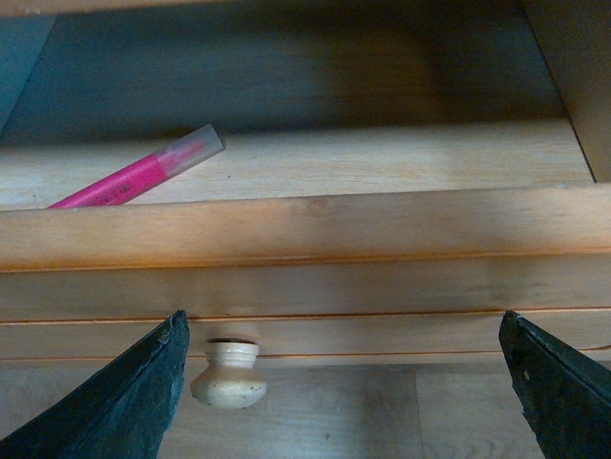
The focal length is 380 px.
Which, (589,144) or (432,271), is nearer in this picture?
(432,271)

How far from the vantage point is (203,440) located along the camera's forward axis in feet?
1.37

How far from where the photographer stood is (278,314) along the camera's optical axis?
0.10 meters

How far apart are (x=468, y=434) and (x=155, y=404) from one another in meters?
0.42

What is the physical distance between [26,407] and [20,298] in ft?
1.60

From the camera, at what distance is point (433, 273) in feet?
0.25

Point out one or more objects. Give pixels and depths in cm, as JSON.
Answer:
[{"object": "pink marker", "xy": [135, 181], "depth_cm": 19.4}, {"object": "open drawer", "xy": [315, 230], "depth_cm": 7.0}, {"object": "round knob", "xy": [230, 376], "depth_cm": 10.8}]

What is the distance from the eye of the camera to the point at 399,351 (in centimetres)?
13.4

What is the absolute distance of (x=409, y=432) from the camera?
1.321 feet

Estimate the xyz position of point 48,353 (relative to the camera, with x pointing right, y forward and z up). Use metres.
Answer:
(-0.095, 0.138, -0.044)

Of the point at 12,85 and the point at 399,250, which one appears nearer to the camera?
the point at 399,250

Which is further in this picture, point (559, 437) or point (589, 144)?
point (589, 144)

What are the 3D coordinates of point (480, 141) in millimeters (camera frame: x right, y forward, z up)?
(94, 205, 50)

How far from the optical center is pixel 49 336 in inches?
4.63

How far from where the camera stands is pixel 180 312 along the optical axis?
0.08m

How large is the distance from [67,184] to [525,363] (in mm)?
229

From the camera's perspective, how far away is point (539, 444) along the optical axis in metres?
0.09

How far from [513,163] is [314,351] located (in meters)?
0.14
